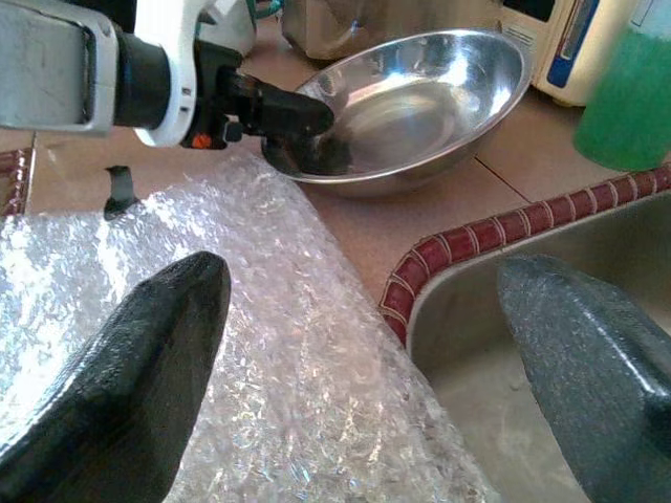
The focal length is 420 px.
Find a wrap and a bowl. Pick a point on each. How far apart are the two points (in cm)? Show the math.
Wrap: at (262, 367), depth ~ 15.5 cm
Bowl: at (420, 99), depth ~ 29.8 cm
Gap in the image plane ~ 17.3 cm
Depth gap = 29.8 - 15.5 = 14.3 cm
Distance = sqrt(gap in the image plane**2 + depth gap**2) = sqrt(17.3**2 + 14.3**2) = 22.4 cm
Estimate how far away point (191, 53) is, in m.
0.21
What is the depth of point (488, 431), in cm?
31.3
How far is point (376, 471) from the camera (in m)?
0.13
